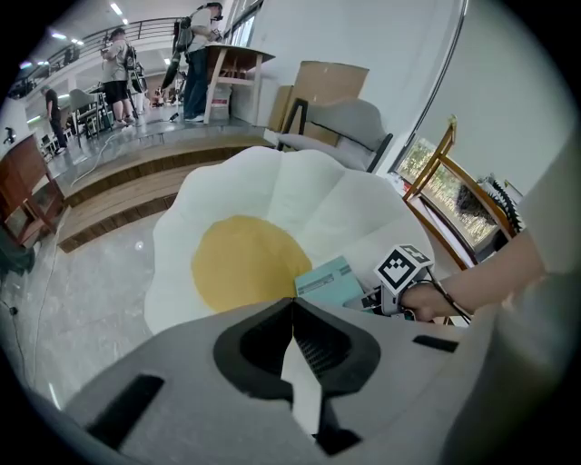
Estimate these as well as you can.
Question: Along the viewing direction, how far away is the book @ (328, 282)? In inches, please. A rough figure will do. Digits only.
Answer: 14

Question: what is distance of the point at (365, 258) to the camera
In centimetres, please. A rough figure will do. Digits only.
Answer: 37

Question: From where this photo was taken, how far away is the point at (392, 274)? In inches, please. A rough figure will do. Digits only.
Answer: 8

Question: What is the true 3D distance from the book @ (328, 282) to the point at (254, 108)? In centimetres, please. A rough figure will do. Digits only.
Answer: 160

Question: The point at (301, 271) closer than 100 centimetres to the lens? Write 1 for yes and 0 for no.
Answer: 1

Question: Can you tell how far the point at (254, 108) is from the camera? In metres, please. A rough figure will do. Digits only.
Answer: 1.05

